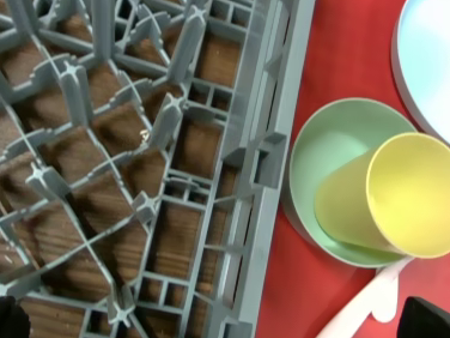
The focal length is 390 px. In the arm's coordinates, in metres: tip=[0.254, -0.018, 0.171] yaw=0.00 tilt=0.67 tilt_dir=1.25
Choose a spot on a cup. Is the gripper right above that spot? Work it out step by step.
Cup: at (395, 198)
Going straight down, the gripper lands at: (149, 273)
Offset right in the picture ~ 0.169 m
Offset up in the picture ~ 0.052 m
Picture right, in the arm's axes = (cos(yaw), sin(yaw)) = (cos(0.00), sin(0.00)) = (1.000, 0.000)
Picture up, in the arm's axes = (-sin(yaw), cos(yaw)) = (0.000, 1.000)
Move = offset right * picture right + offset up * picture up = 0.169 * (1.000, 0.000) + 0.052 * (0.000, 1.000) = (0.169, 0.052) m
New position = tip + move = (0.254, -0.018) + (0.169, 0.052) = (0.423, 0.034) m
Distance to move = sqrt(0.169**2 + 0.052**2) = 0.177 m
Lined up (within 0.02 m)? 0.177 >= 0.02, so no
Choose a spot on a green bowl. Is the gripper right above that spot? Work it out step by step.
Green bowl: at (350, 126)
Going straight down, the gripper lands at: (149, 273)
Offset right in the picture ~ 0.151 m
Offset up in the picture ~ 0.111 m
Picture right, in the arm's axes = (cos(yaw), sin(yaw)) = (cos(0.00), sin(0.00)) = (1.000, 0.000)
Picture up, in the arm's axes = (-sin(yaw), cos(yaw)) = (0.000, 1.000)
Move = offset right * picture right + offset up * picture up = 0.151 * (1.000, 0.000) + 0.111 * (0.000, 1.000) = (0.151, 0.111) m
New position = tip + move = (0.254, -0.018) + (0.151, 0.111) = (0.405, 0.093) m
Distance to move = sqrt(0.151**2 + 0.111**2) = 0.187 m
Lined up (within 0.02 m)? 0.187 >= 0.02, so no
